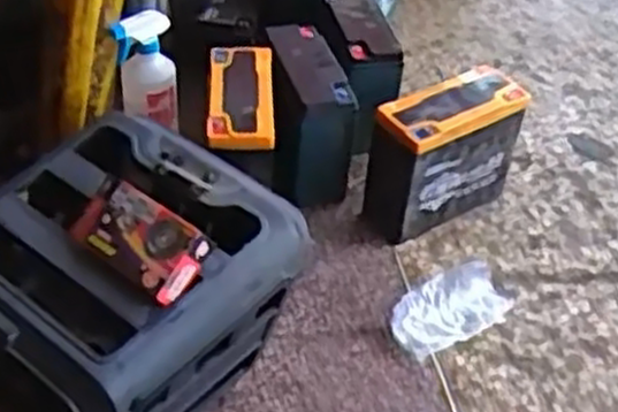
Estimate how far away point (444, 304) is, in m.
1.005
